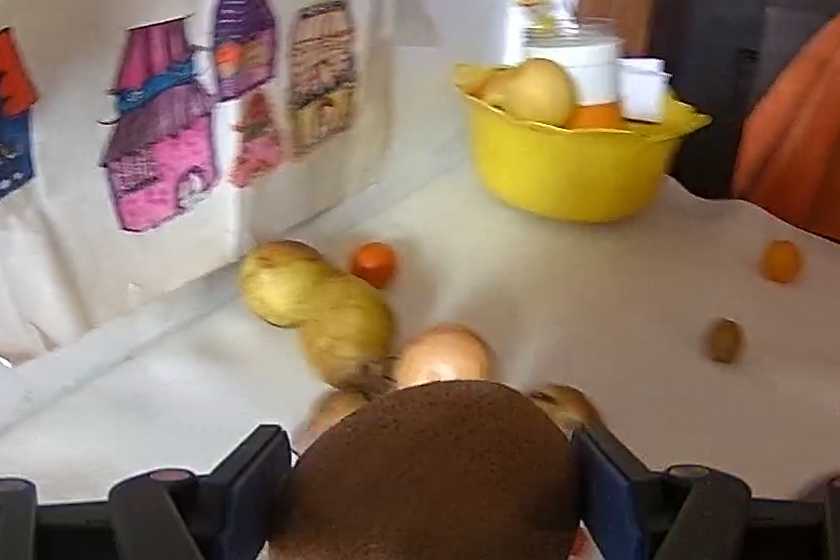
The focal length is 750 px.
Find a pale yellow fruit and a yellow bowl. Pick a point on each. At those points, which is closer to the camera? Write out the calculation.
Pale yellow fruit: pixel (279, 276), depth: about 42.4 cm
Yellow bowl: pixel (592, 176), depth: about 56.6 cm
Depths: 42.4 < 56.6
Answer: pale yellow fruit
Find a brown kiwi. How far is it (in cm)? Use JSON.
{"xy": [430, 518], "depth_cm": 11.4}
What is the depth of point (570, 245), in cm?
57.7
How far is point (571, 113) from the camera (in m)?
0.549
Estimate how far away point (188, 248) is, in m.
0.411
